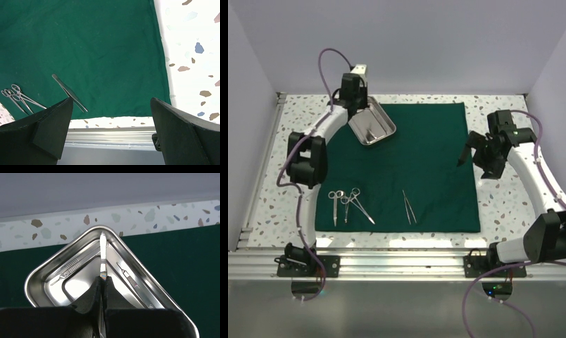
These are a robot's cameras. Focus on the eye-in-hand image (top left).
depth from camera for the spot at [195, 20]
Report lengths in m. Its depth is about 0.209 m.
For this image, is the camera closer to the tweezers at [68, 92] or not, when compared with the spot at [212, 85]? No.
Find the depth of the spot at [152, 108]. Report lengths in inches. Around 5.6 in.
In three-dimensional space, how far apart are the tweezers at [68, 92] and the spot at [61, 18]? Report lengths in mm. approx 190 mm
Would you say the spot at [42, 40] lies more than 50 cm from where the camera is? No.
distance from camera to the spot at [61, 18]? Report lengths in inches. I'd say 10.4 in.
